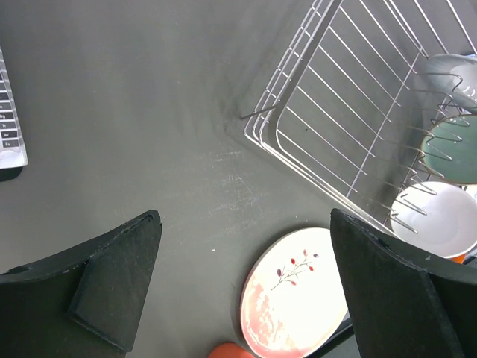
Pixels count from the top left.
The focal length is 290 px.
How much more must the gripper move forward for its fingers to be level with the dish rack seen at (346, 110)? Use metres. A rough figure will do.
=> 0.27 metres
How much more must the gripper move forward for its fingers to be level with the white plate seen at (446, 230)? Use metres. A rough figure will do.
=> 0.15 metres
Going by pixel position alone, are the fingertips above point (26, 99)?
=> no
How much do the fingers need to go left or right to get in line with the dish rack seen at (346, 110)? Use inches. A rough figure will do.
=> right: 6 inches
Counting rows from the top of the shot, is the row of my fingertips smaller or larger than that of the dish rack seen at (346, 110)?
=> larger
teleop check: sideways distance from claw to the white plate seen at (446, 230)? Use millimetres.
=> right: 309 millimetres
